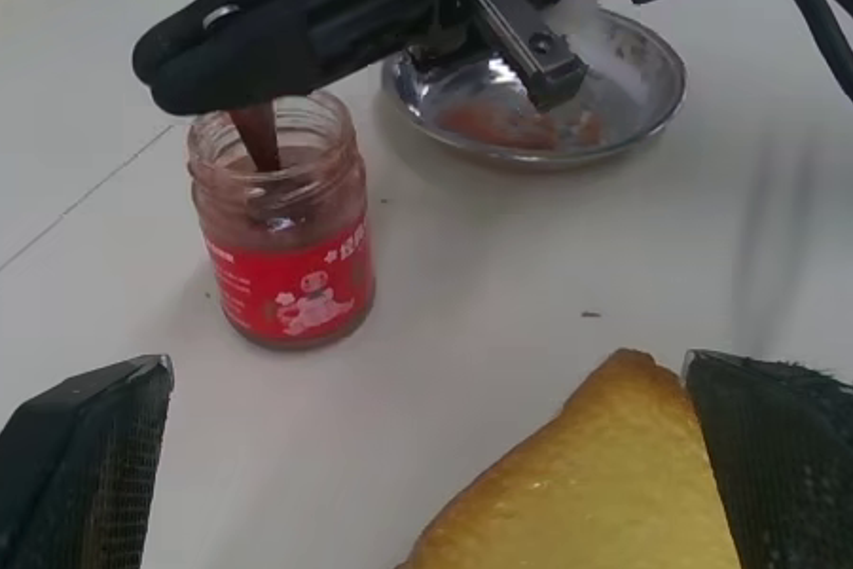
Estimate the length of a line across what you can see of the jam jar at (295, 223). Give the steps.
Real size: about 5.1 cm
Edges: (205, 243), (364, 208)
Apparent size = sqrt((364 - 205)^2 + (243 - 208)^2) = 163 px
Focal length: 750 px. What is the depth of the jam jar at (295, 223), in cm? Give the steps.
Depth = focal length * real size / apparent size = 750 * 5.1 / 163 = 23.5 cm
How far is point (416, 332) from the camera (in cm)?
27.4
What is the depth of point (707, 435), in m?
0.093
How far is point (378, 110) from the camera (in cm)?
37.1
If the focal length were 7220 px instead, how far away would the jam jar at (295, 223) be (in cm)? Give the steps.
Depth = focal length * real size / apparent size = 7220 * 5.1 / 163 = 225.9 cm
